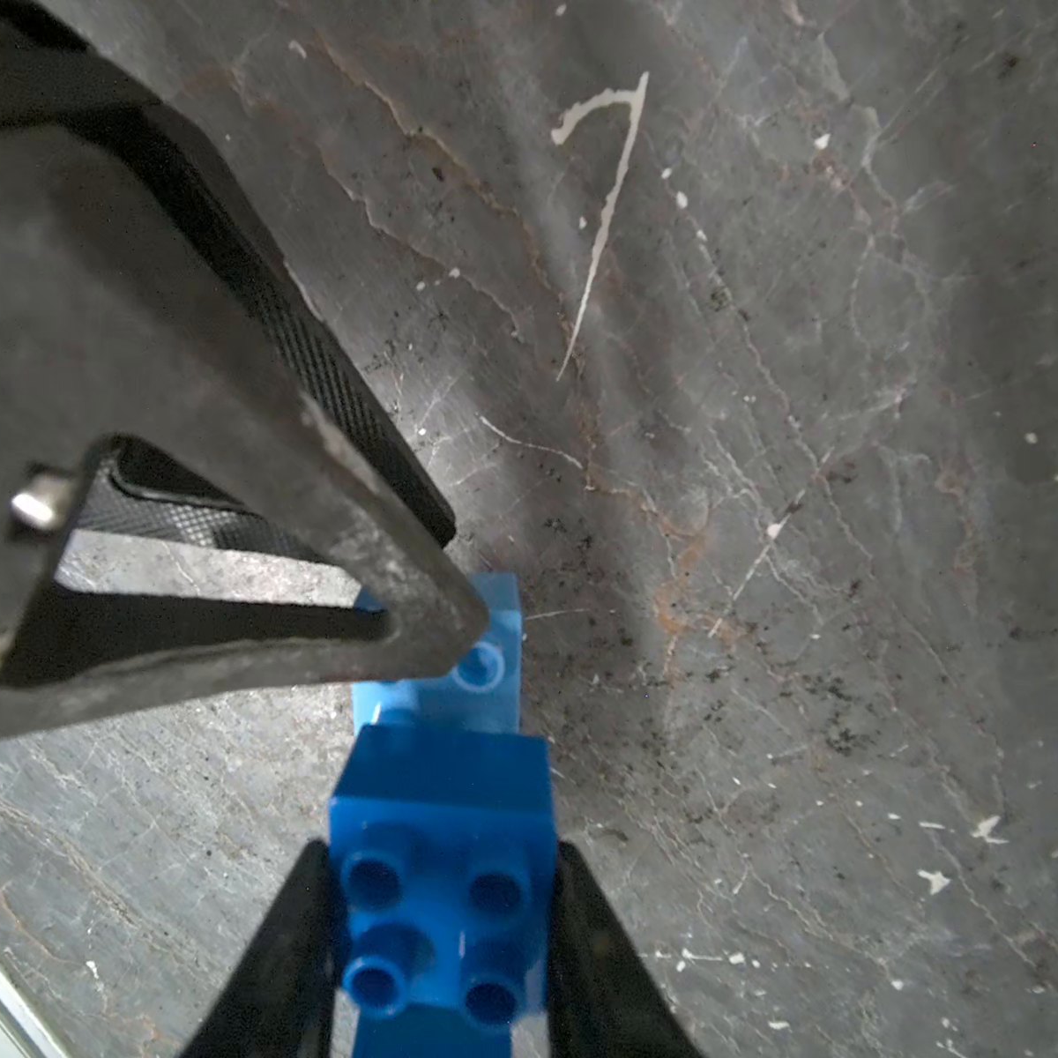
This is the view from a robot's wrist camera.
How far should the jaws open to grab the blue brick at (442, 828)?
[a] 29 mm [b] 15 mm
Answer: [a] 29 mm
